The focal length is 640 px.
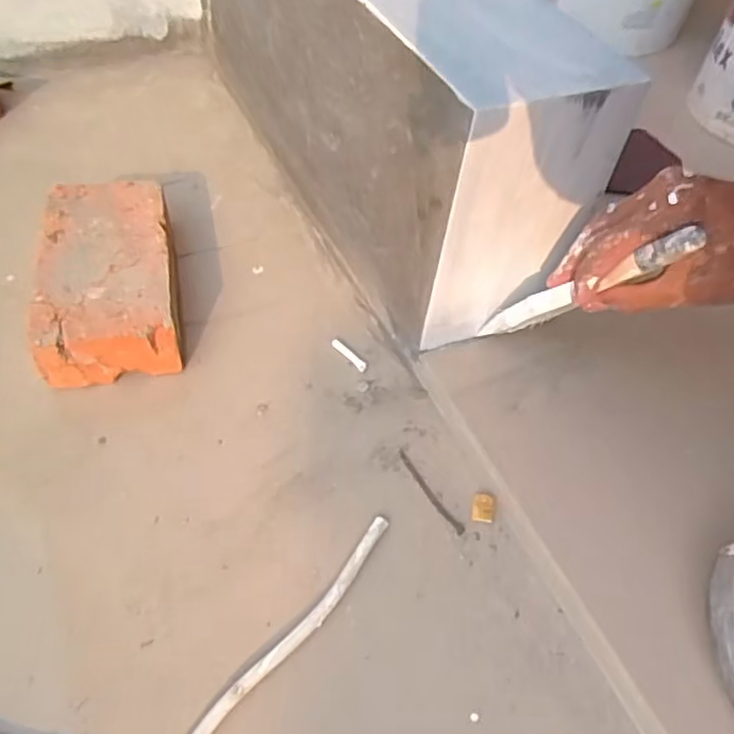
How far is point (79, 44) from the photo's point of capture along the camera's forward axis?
2.529ft

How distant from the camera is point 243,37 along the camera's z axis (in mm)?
691

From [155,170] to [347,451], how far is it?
393mm

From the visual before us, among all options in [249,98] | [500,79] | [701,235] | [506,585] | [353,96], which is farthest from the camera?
[249,98]

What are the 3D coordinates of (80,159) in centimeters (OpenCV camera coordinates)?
(-29.6, -21.5, 66.6)

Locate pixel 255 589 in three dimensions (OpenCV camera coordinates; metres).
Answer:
(-0.071, 0.143, 0.413)

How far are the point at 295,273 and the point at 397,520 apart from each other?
0.261 m

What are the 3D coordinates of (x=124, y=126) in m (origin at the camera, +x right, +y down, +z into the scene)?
(-0.272, -0.271, 0.725)

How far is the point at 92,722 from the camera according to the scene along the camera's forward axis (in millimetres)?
359

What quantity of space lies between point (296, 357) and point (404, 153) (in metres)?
0.189

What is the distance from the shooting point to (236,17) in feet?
2.290

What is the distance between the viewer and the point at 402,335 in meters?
0.527

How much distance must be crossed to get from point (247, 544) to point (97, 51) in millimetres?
660

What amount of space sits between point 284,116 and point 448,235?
0.296 m

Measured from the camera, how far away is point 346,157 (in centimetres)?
52.9

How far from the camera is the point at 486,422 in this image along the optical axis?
1.554ft

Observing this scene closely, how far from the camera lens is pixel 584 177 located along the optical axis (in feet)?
1.432

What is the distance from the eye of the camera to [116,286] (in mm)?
494

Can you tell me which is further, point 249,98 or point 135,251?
point 249,98

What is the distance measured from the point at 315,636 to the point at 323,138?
398 millimetres

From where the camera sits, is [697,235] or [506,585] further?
[506,585]

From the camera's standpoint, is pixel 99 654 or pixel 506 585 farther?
pixel 506 585

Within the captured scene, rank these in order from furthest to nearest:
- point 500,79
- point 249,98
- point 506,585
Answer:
point 249,98, point 506,585, point 500,79
